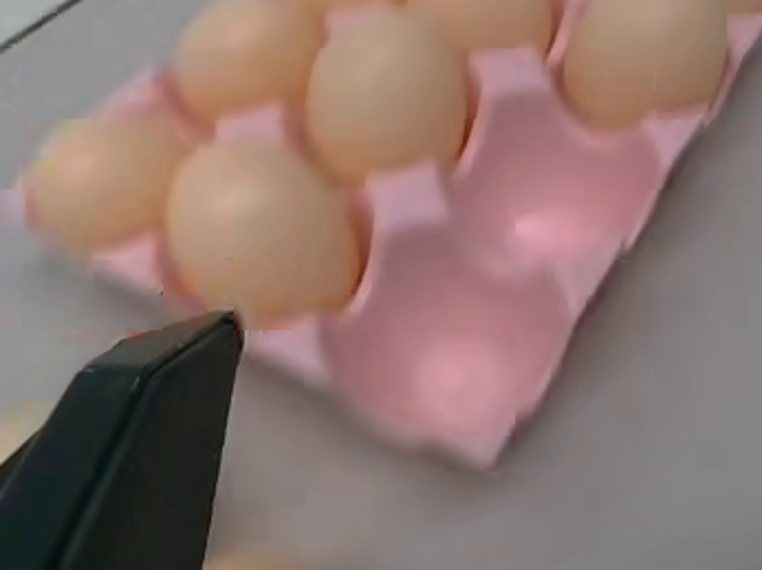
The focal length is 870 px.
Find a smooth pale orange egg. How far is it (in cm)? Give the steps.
Pixel: (260, 234)
Edge pixels: (234, 141), (284, 321)
Size in the image = sqrt((284 - 234)^2 + (321 - 141)^2) = 187 px
True size ≈ 4.0 cm
Depth = focal length * true size / size in the image = 870 * 4.0 / 187 = 18.6 cm
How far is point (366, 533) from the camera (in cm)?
17.4
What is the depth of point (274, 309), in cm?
17.8
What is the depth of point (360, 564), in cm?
17.0
